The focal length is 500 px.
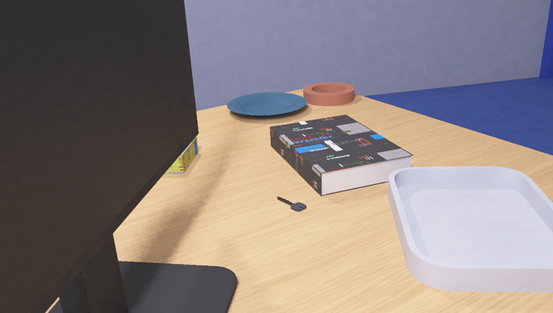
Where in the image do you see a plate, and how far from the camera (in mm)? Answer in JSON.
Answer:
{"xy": [267, 104], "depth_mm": 1104}

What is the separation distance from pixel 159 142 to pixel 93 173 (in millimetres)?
132

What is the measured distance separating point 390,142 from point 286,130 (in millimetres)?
176

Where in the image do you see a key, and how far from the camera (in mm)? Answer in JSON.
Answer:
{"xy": [293, 206], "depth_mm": 667}

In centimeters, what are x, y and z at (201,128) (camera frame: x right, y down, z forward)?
(-14.6, -5.4, 98.6)

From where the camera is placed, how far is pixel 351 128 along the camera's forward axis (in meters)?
0.84

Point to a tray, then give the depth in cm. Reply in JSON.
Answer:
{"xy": [473, 228], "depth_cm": 59.5}

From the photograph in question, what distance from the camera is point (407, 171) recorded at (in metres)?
0.70

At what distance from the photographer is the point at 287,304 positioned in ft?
1.60

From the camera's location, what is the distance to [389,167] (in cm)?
72.2

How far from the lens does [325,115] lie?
3.367ft

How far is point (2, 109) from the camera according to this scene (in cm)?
28.7

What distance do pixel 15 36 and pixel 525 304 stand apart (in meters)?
0.47

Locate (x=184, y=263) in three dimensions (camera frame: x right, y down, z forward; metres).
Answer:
(-0.103, 0.119, 0.561)

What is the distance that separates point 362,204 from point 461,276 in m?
0.20

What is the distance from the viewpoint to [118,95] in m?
0.42

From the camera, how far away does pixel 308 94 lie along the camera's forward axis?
3.608ft

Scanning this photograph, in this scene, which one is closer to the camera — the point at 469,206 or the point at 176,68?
the point at 176,68

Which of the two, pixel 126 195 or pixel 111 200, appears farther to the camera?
pixel 126 195

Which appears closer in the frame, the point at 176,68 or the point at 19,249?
the point at 19,249

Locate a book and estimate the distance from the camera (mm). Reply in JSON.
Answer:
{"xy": [338, 153], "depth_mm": 744}
